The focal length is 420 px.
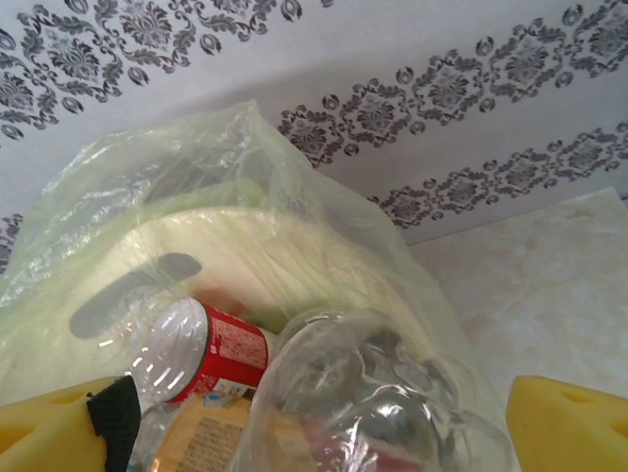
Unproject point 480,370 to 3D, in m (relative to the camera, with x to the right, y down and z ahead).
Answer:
(0.161, 0.130, 0.397)

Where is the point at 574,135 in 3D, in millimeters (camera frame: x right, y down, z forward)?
(240, -93, 380)

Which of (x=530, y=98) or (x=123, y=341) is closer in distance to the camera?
(x=123, y=341)

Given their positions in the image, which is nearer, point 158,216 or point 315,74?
point 158,216

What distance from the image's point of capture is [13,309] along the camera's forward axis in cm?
21.2

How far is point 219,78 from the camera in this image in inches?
12.01

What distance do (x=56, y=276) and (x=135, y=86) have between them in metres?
0.157

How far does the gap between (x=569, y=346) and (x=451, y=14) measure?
1.020ft

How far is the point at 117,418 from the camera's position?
0.086 m

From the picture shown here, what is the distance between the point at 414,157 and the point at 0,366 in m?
0.337

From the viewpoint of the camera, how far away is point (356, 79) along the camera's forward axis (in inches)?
12.40

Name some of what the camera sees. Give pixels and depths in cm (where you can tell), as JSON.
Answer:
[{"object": "red-labelled bottle", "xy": [208, 351], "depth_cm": 21.9}, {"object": "clear plastic bag", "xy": [193, 191]}, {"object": "crushed clear bottle", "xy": [374, 406]}]

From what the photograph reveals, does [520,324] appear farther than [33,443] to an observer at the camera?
Yes

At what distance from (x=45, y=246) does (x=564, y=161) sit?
17.23 inches

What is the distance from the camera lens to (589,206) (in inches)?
17.53

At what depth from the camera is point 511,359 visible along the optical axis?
39.6cm

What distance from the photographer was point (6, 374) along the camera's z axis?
8.36 inches

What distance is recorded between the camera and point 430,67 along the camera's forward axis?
31.1 cm
